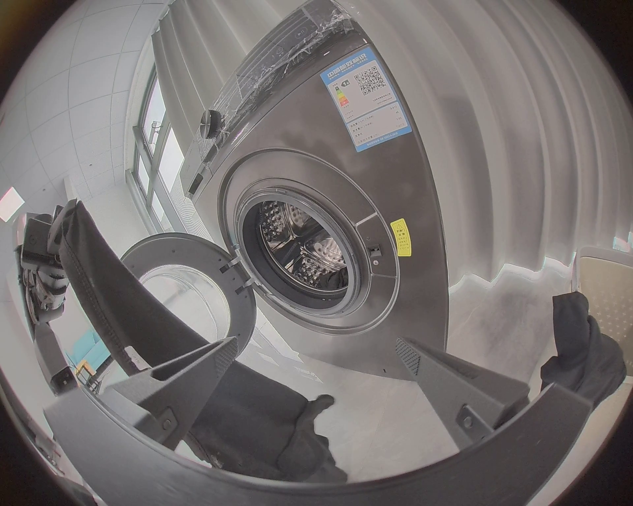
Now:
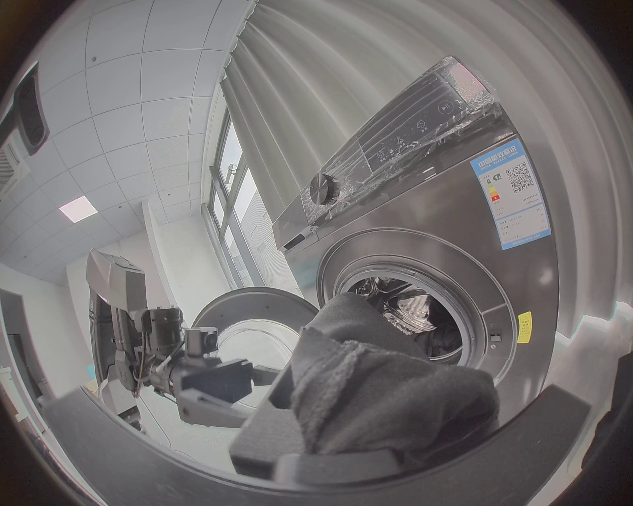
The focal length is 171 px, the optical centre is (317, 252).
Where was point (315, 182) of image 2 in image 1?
[204, 118]
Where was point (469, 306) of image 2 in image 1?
[342, 220]
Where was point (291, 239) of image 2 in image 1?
[193, 181]
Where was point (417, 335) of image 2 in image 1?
[331, 275]
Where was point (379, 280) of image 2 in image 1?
[292, 223]
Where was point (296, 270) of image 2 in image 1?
[202, 214]
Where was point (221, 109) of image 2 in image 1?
[149, 63]
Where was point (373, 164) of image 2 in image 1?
[243, 92]
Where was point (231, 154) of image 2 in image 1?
[155, 111]
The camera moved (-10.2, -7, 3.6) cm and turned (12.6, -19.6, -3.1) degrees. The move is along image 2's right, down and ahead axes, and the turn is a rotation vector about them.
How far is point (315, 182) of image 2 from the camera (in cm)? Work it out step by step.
Match in image 1: (204, 118)
Lens distortion: too large to triangulate
Depth ≈ 31.6 cm
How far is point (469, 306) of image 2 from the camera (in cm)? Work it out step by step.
Match in image 1: (342, 220)
Lens distortion: too large to triangulate
Depth ≈ 19.3 cm
